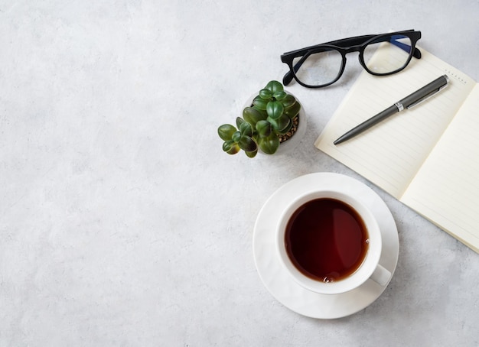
Determine the length of the eyeglasses. [centimeters] Just the number.
=> 14.4
Would a 6 cm slot accommodate the white saucer widthwise? (Y/N)
=> N
Next: overall length of the pen located at <398, 107>. [centimeters] Just the number.
=> 13.3
4.3 cm wide hole, the cup of tea located at <330, 242> pass or not
(Y/N)
=> N
Hey, how wide's the pen located at <398, 107> in centimeters? Just the number.
=> 0.9
